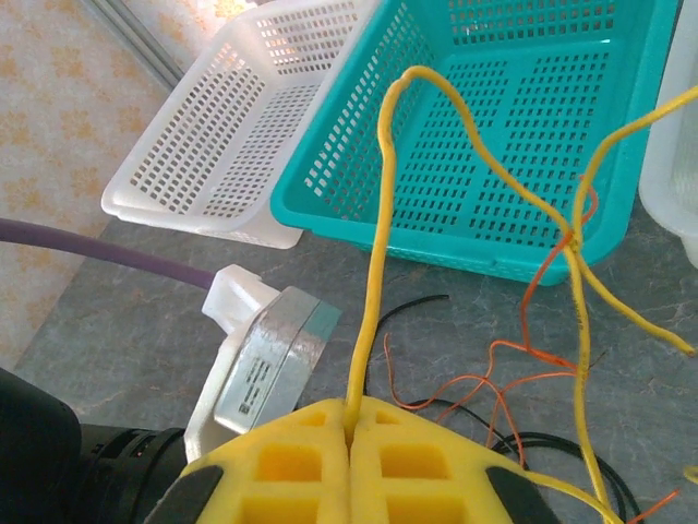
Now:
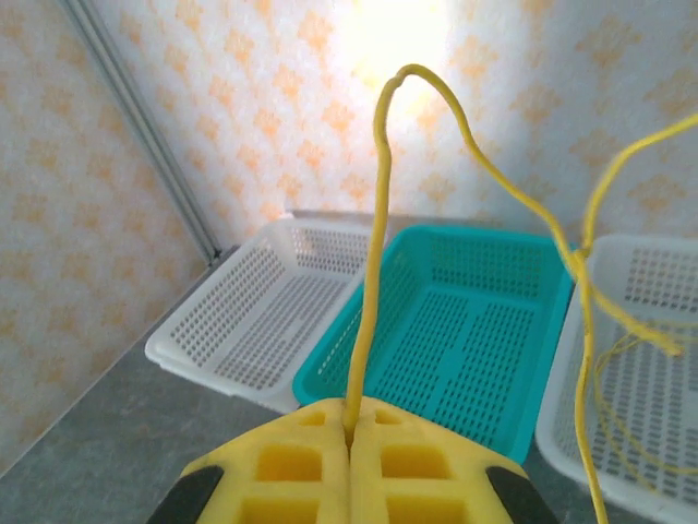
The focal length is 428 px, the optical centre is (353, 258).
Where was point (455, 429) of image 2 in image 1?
[504, 229]
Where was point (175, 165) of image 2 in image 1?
out of view
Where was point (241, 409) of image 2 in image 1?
[236, 253]
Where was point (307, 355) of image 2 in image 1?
[286, 163]
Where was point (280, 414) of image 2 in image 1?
[281, 250]
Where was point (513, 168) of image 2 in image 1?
out of view
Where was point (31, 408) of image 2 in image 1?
[29, 294]
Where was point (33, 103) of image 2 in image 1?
out of view
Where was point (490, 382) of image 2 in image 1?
[549, 158]
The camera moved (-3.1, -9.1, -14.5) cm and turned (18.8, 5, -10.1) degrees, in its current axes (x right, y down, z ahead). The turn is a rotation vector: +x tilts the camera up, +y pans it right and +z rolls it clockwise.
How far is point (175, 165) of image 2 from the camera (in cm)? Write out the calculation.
Match in image 1: out of view, so can't triangulate
Estimated depth ≈ 89.9 cm
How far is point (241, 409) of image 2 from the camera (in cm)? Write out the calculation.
Match in image 1: (236, 253)
Lens distortion: small
Without the rotation = (236, 253) rotated by (-18.8, -5, 10.1) degrees = (178, 373)
Disparity in x = 178 − 241 = -63 px
Pixels from centre = 178 − 353 = -175 px
Depth = (focal length × move right − pixels from centre × move ahead) / disparity = (428 × (-3.1) − (-175) × (-14.5)) / (-63) = (-1326.8 − 2537.5) / (-63) = -3864.3 / (-63) = 61.3 cm
